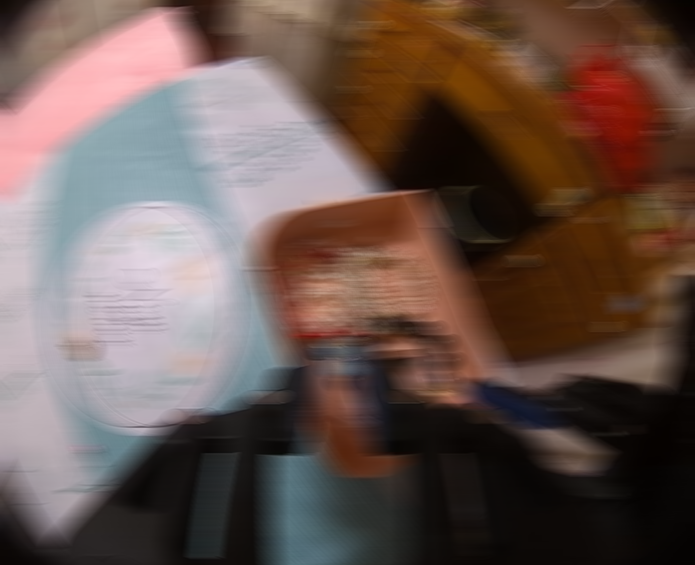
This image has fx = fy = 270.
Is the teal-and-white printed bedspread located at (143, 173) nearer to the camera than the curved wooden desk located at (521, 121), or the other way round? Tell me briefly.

The teal-and-white printed bedspread.

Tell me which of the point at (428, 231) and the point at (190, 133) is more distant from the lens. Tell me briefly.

The more distant is the point at (190, 133).

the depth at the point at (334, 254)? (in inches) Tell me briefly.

Estimated at 8.0 inches.

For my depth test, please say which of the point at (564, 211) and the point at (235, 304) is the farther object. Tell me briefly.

That's the point at (564, 211).

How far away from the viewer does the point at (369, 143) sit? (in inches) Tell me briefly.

The point at (369, 143) sits about 37.8 inches away.

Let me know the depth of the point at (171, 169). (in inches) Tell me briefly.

It's roughly 8.5 inches from the lens.

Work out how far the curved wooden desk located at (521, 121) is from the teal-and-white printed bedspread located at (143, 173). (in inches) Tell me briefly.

Just about 27.4 inches.

